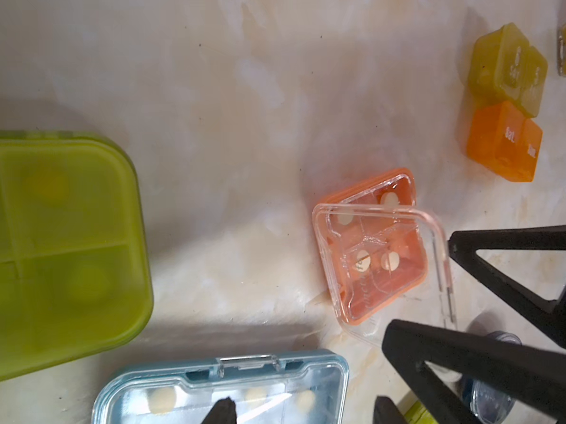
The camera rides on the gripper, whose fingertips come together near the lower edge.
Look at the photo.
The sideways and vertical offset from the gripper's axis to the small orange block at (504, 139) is 14.6 cm to the right and 4.7 cm up.
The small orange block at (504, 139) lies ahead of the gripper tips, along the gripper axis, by 17.0 cm.
